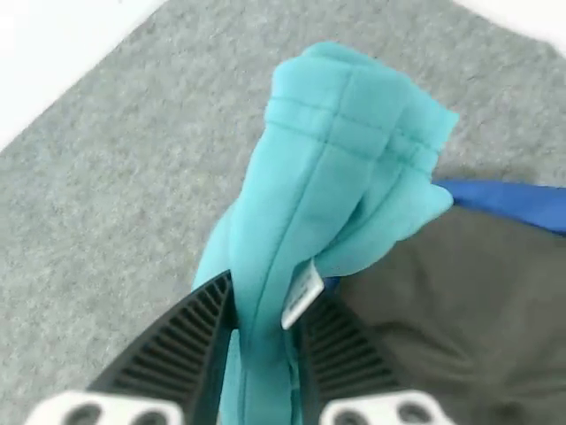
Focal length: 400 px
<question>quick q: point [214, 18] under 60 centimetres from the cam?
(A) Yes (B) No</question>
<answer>A</answer>
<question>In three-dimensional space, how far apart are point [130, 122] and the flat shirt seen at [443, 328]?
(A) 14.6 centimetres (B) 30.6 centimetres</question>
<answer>B</answer>
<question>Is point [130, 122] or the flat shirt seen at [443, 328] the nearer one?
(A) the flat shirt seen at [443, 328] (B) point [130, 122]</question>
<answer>A</answer>
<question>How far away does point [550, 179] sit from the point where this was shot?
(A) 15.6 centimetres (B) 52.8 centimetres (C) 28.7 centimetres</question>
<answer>C</answer>
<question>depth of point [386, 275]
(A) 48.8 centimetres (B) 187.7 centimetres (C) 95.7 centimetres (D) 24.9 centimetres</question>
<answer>D</answer>
